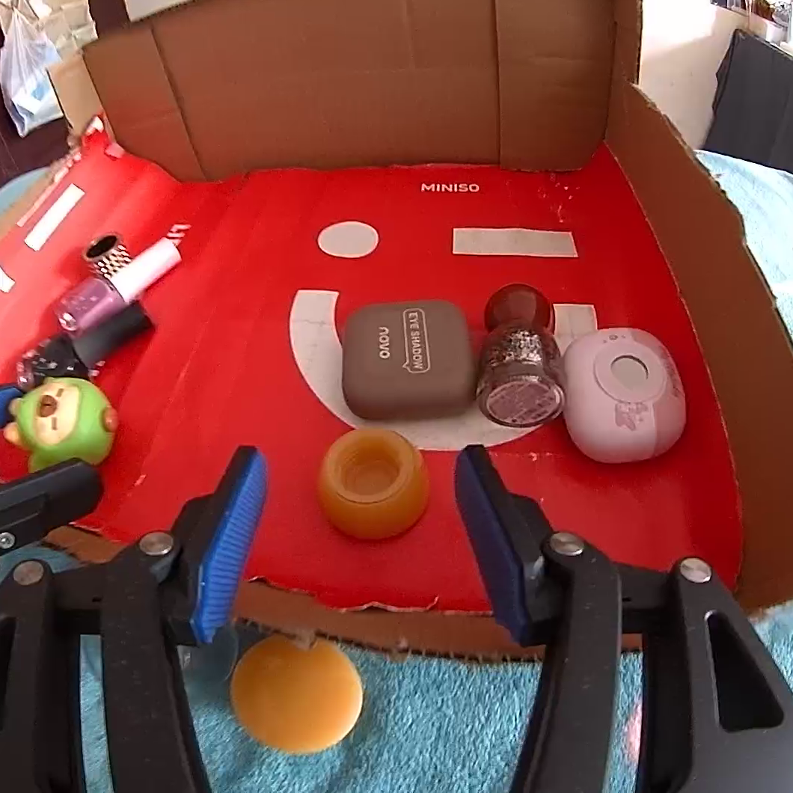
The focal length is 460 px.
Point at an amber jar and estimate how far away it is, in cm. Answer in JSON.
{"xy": [373, 483], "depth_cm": 13.6}
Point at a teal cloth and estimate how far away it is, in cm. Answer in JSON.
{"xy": [433, 719], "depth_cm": 9.9}
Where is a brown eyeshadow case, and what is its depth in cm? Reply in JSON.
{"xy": [407, 360], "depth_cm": 16.1}
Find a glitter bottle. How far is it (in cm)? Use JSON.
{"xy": [519, 363], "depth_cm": 14.4}
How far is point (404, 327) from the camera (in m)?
0.171
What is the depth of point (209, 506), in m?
0.089
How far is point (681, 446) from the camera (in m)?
0.127
